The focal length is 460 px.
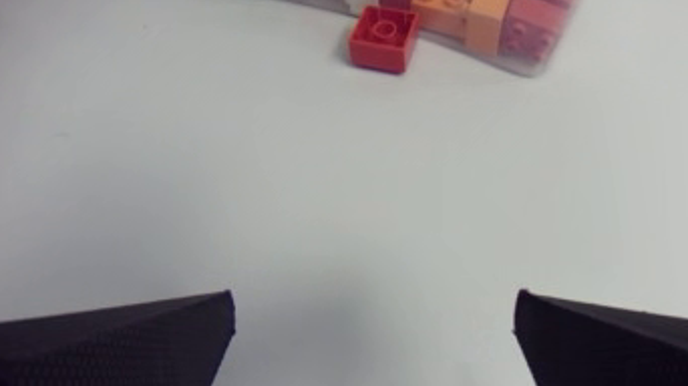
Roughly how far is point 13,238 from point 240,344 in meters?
0.18

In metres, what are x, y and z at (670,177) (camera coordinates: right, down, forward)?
(0.177, -0.008, 0.203)

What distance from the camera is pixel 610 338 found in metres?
0.06

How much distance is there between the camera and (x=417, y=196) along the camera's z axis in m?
0.22

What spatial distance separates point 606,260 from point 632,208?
1.34 inches

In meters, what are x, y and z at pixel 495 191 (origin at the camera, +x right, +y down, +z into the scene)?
(0.074, 0.000, 0.215)

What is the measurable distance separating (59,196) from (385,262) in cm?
20.7

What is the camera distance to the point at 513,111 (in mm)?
234

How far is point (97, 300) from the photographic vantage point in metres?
0.22

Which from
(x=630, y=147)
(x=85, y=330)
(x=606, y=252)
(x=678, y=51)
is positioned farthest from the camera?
(x=678, y=51)

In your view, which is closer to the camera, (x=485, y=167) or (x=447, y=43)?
(x=485, y=167)

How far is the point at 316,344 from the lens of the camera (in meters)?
0.20

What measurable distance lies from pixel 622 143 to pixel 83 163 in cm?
32.2

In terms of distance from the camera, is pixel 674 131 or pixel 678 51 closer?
pixel 674 131

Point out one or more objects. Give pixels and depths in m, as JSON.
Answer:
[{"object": "red brick", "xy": [383, 37], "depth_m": 0.241}]

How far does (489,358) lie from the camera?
182mm

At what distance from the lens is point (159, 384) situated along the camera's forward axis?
0.236 ft

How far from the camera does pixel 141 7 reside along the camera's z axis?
0.32 m
